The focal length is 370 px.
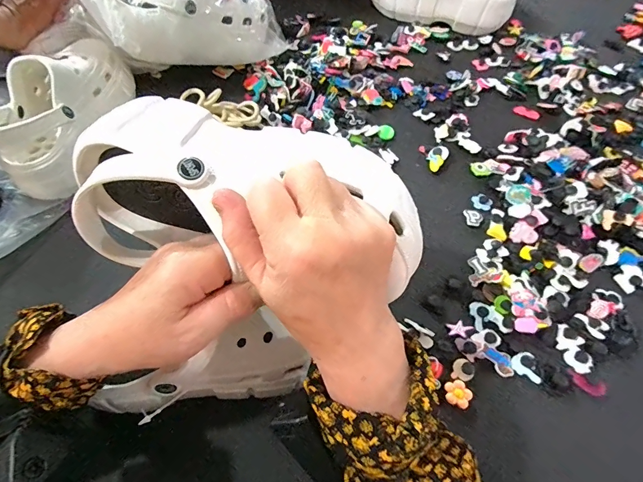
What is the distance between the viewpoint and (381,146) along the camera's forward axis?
0.52 meters

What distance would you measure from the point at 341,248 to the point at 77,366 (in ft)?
0.56

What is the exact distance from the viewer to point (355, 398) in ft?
0.71

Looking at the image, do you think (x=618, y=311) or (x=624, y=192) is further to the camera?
(x=624, y=192)

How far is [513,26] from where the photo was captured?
706 mm

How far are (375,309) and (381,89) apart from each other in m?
0.46

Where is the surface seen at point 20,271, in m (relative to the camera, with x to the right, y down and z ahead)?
(-0.357, 0.037, 0.399)

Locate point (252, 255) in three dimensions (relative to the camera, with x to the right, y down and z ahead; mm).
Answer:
(-39, 8, 200)

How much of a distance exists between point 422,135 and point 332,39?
0.26 meters

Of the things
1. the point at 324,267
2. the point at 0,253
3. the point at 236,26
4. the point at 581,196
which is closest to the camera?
the point at 324,267

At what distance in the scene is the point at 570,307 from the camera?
0.41m

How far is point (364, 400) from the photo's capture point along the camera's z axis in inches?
8.51

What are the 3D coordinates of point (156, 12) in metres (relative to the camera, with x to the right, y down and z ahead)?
(-0.211, -0.290, 0.448)

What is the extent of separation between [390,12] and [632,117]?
42.4 cm

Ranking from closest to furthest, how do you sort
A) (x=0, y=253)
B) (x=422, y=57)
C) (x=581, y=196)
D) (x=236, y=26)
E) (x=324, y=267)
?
(x=324, y=267), (x=0, y=253), (x=581, y=196), (x=236, y=26), (x=422, y=57)

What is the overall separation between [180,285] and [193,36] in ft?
1.50

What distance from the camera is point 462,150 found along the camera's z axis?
53.0 cm

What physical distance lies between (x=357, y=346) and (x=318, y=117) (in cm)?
41.1

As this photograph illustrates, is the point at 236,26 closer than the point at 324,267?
No

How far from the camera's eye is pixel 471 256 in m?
0.44

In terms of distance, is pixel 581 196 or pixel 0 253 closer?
pixel 0 253

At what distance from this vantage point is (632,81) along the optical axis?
633 millimetres

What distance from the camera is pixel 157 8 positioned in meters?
0.45
